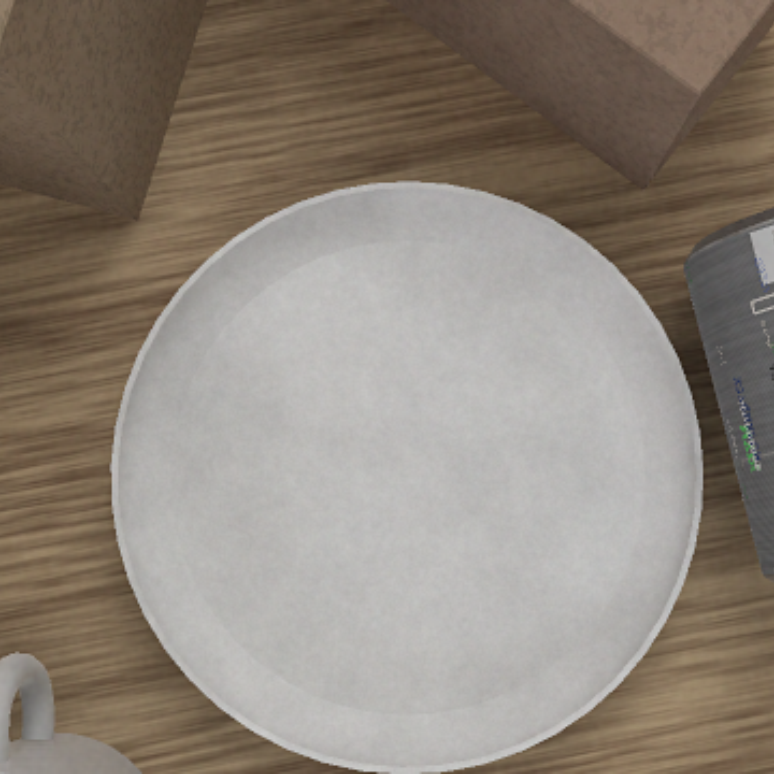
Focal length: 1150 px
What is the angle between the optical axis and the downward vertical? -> 8 degrees
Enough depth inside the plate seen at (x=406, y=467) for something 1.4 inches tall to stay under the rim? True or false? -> false
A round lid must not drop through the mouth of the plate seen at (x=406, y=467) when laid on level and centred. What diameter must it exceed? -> 7.4 inches
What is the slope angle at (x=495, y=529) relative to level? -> 0 degrees
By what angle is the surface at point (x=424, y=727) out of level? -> 32 degrees
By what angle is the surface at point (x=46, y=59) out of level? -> 90 degrees
